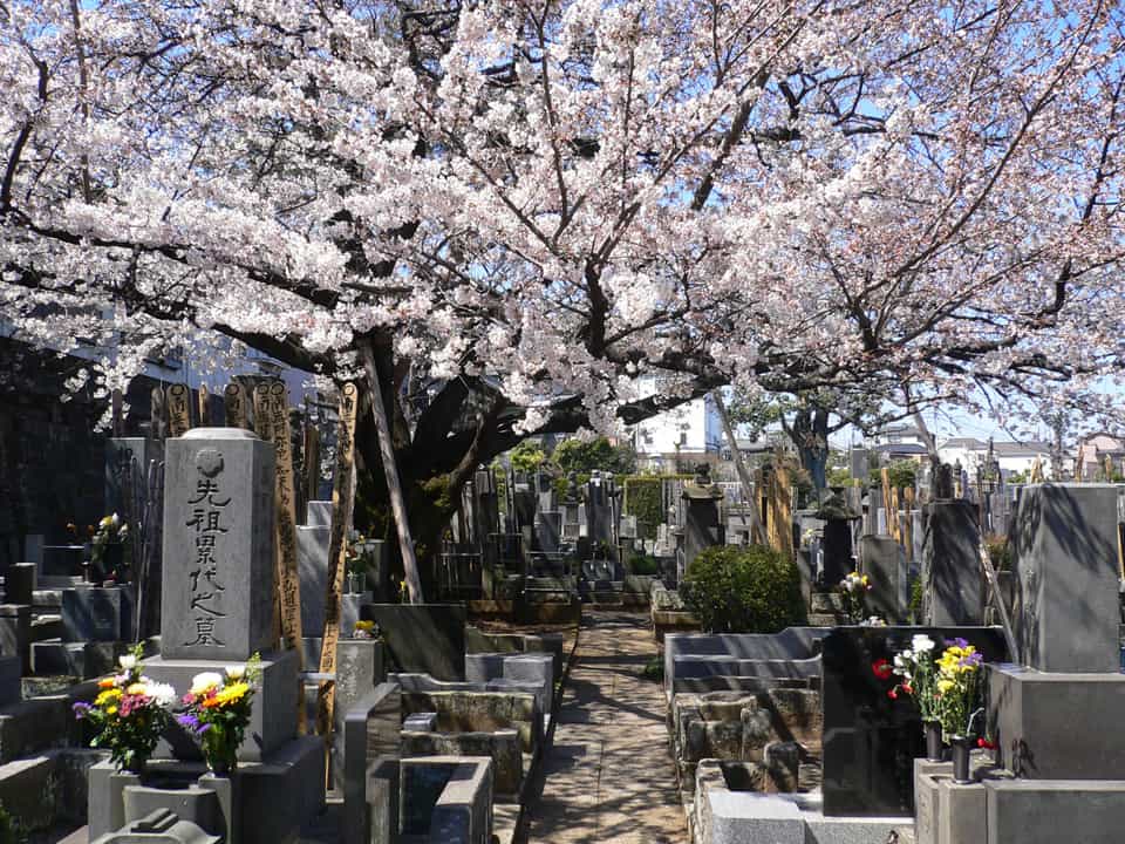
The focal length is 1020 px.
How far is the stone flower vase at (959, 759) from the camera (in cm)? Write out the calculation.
Edge pixels: (959, 736), (964, 784)
Real span: about 24.1 cm
Apparent span = sqrt((964 - 959)^2 + (784 - 736)^2) = 48 px
Depth = focal length * real span / apparent span = 1020 * 24.1 / 48 = 512.1 cm
